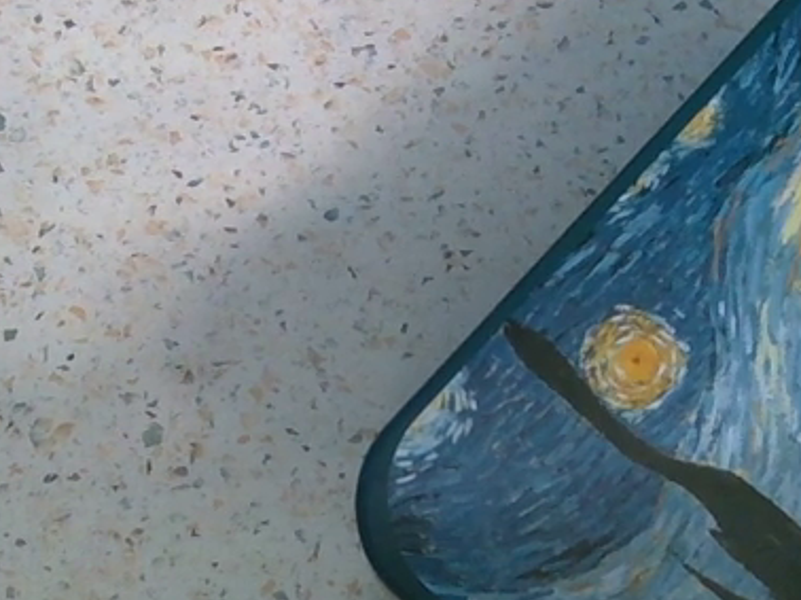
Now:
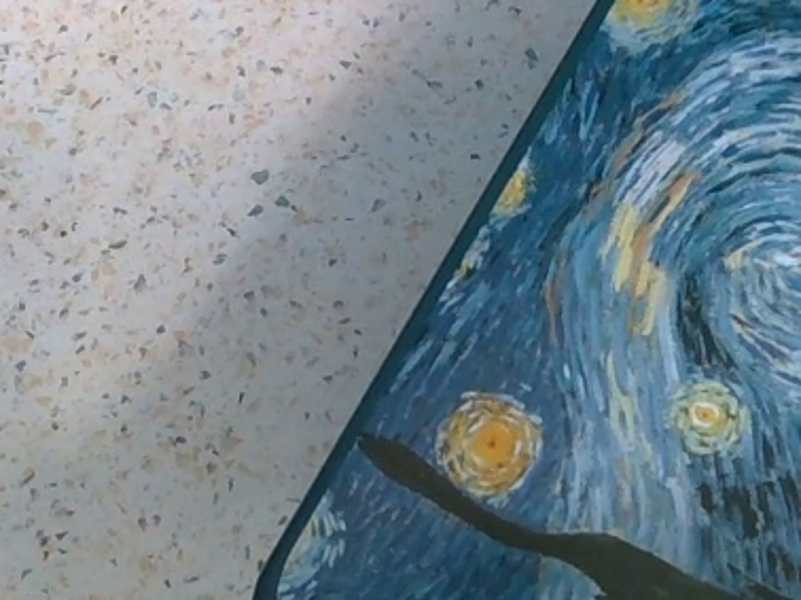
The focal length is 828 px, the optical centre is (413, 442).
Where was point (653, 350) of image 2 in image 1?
moved
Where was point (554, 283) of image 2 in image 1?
moved
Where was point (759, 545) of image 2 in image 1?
moved
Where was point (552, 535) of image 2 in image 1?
moved
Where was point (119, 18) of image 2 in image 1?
out of view
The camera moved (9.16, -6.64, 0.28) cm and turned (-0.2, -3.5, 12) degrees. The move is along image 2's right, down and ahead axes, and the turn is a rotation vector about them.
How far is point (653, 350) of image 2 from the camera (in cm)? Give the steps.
Same point in image 1: it moved, so can't triangulate
Depth ≈ 10.8 cm
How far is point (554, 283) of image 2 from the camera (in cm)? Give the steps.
Same point in image 1: it moved, so can't triangulate
Depth ≈ 11.1 cm
